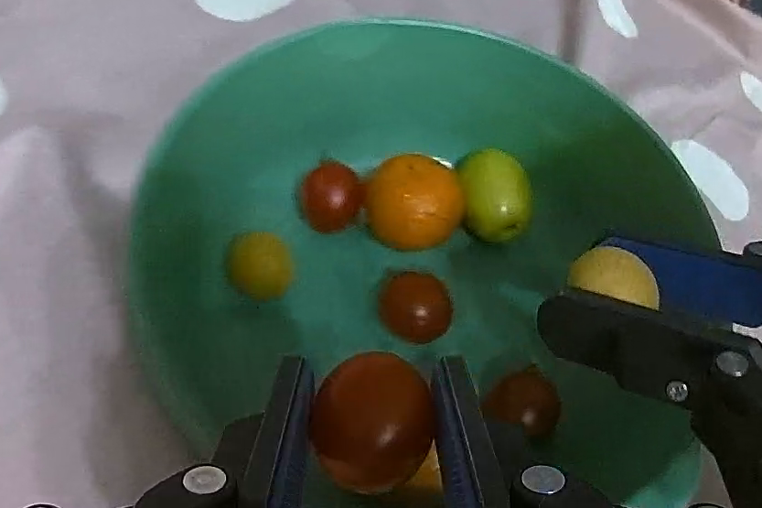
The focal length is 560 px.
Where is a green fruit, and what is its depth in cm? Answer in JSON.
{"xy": [495, 193], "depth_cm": 24.4}
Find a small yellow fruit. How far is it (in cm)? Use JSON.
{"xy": [260, 264], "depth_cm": 22.1}
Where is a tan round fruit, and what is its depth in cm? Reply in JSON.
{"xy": [614, 277], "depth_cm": 12.9}
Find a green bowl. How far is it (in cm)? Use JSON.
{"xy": [214, 152], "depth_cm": 20.6}
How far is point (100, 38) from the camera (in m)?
0.31
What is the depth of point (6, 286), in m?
0.20
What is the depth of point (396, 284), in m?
0.22
